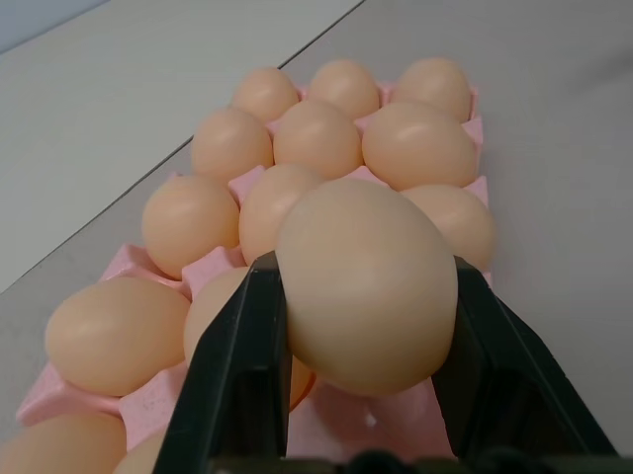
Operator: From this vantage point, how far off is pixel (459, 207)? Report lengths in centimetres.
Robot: 11.3
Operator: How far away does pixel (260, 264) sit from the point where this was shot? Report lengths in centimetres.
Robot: 8.5
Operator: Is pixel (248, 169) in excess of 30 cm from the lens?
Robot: No
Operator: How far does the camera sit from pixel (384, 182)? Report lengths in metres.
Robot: 0.144
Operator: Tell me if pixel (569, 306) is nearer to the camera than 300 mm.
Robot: Yes
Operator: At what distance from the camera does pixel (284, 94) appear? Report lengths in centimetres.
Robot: 19.5
